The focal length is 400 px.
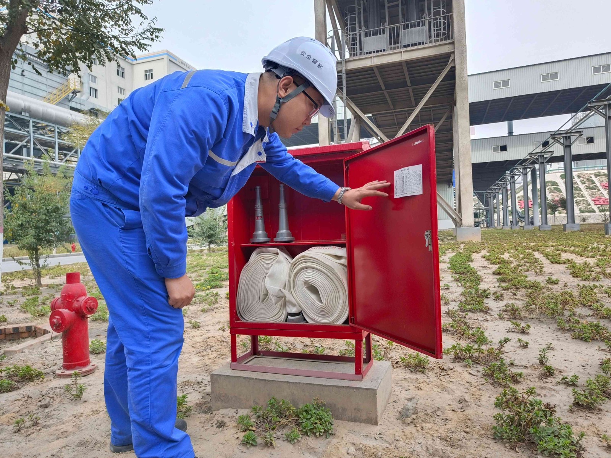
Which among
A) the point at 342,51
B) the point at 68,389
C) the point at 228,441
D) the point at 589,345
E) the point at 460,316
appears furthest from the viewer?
the point at 342,51

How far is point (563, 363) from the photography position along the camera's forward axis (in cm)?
336

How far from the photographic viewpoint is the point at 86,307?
3.65 meters

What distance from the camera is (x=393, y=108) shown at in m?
20.0

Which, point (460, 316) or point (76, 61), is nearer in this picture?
point (460, 316)

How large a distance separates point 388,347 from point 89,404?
8.97ft

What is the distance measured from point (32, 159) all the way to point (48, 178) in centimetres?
520

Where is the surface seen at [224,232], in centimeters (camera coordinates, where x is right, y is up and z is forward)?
(-429, -19, 2091)

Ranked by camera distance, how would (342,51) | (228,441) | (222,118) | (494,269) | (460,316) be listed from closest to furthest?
1. (222,118)
2. (228,441)
3. (460,316)
4. (494,269)
5. (342,51)

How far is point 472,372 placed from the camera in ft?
10.7

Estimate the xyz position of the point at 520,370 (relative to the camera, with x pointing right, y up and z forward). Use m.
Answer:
(1.77, -1.17, 3.25)

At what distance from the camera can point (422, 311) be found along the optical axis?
2291mm

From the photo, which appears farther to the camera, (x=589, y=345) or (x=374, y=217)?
(x=589, y=345)

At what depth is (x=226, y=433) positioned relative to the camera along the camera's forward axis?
98.6 inches

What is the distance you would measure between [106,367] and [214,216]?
60.0ft

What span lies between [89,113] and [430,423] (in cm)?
3367

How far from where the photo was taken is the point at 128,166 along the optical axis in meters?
1.67

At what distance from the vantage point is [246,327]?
308 cm

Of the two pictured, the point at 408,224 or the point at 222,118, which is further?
the point at 408,224

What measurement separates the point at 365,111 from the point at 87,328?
736 inches

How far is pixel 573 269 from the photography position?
768 centimetres

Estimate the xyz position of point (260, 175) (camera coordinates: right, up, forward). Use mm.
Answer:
(-399, 474, 3520)

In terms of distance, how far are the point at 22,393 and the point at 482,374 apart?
379 cm
